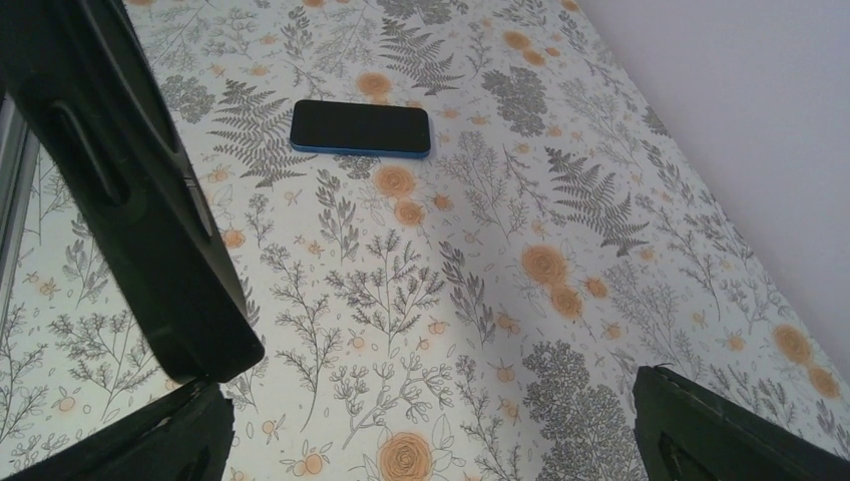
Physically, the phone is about 15 centimetres in length.
